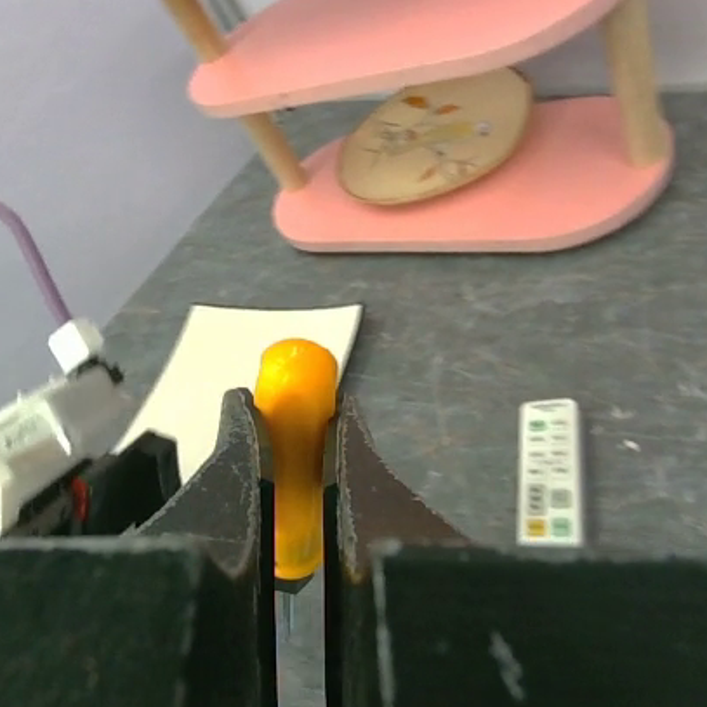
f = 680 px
The white remote control sits toward which compass direction, east or west, if this photo was taken with the camera level and looking south?
west
If this photo were flipped top-to-bottom, on which side of centre would the white remote control be: left or right?
right
